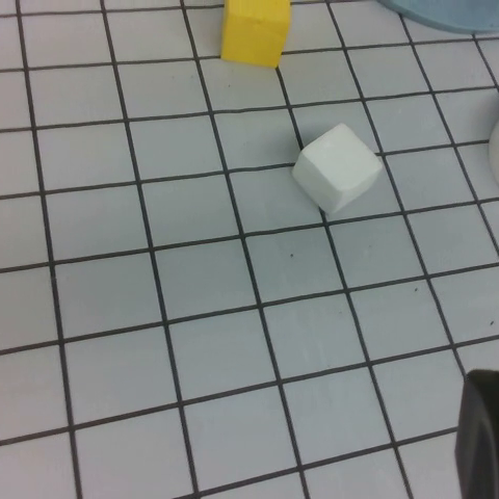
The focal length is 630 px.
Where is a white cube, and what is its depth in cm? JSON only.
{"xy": [337, 168], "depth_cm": 35.9}
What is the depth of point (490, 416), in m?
0.096
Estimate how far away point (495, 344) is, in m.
0.366
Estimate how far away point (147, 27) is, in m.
0.420
